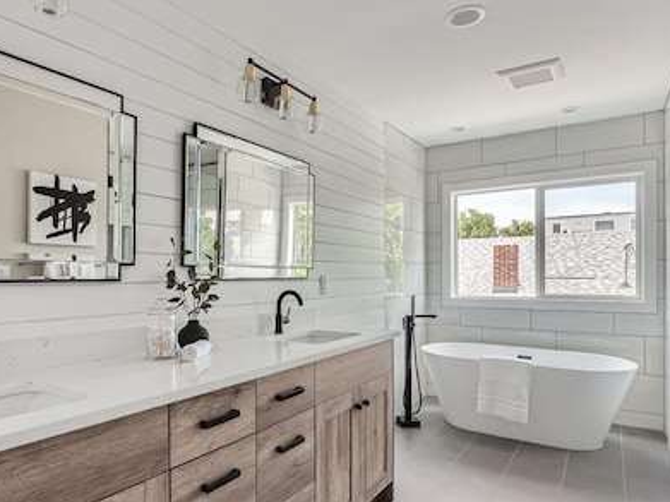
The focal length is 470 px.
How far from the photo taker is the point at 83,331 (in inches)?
64.5

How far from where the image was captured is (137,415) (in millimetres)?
1183

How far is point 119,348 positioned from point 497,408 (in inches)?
106

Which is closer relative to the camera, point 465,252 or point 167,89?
point 167,89

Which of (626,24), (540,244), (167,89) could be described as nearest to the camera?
(167,89)

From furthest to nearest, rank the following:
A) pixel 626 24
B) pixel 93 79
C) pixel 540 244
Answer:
pixel 540 244 > pixel 626 24 > pixel 93 79

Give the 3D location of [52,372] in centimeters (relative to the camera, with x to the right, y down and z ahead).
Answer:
(-96, 41, 148)

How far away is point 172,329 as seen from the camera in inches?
69.7

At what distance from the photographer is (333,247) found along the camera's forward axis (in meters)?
3.28

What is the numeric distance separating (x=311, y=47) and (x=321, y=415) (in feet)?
6.45

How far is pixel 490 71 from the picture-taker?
304 centimetres

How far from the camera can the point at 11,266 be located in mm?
1438

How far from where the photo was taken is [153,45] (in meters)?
2.01

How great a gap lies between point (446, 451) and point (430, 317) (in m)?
1.36

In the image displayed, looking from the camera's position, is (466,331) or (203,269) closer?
(203,269)

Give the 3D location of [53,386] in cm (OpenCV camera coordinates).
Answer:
(-85, 41, 132)

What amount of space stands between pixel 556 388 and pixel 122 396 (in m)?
2.99

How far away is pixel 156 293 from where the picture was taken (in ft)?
6.41

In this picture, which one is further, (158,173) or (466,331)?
(466,331)

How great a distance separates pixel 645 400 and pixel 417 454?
6.62ft

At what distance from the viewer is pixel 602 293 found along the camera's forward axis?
4153 millimetres

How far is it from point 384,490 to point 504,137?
10.9ft

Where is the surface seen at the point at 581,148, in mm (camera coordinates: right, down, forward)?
(2069, -865, 4233)
